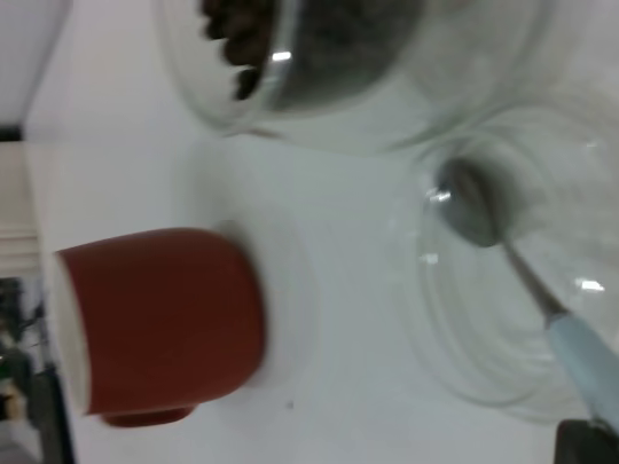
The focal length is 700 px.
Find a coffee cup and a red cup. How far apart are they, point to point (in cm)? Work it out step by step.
Coffee cup: pixel (320, 59), depth ≈ 15.7 cm
Red cup: pixel (162, 321), depth ≈ 32.3 cm
Difference in the image plane ≈ 10.7 cm
Depth difference = 32.3 - 15.7 = 16.6 cm
Straight-line distance = √(difference in the image plane² + depth difference²) = √(10.7² + 16.6²) = 19.7 cm
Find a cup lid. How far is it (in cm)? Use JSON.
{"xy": [539, 262], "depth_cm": 19.5}
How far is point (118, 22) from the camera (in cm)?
49.1
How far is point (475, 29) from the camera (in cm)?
19.9
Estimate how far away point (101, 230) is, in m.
0.62
